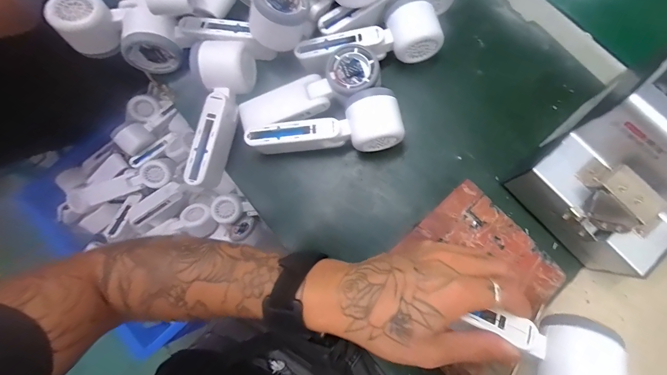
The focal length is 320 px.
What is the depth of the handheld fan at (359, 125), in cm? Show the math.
Opposite edges: (250, 146), (396, 98)
Physical span ~ 16.9 cm
Span in the image = sqrt((396 - 250)**2 + (146 - 98)**2) = 154 px
Depth = focal length * physical span / span in the image = 320 * 16.9 / 154 = 35.1 cm
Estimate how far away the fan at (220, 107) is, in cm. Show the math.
Opposite edges: (224, 40), (215, 187)
Physical span ~ 16.6 cm
Span in the image = sqrt((224 - 215)**2 + (187 - 40)**2) = 147 px
Depth = focal length * physical span / span in the image = 320 * 16.6 / 147 = 36.1 cm
